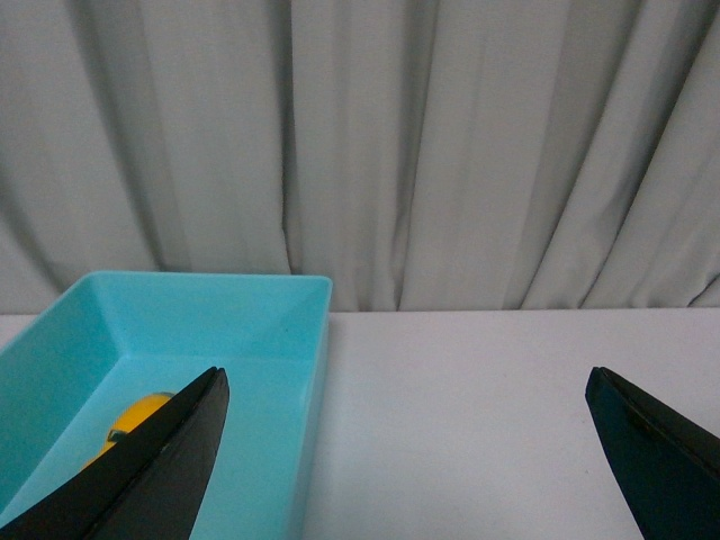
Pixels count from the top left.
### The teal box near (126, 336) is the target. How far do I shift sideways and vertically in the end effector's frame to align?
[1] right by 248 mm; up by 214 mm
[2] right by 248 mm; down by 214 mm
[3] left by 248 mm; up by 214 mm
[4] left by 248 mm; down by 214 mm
4

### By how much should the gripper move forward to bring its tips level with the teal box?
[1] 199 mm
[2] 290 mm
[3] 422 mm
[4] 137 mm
2

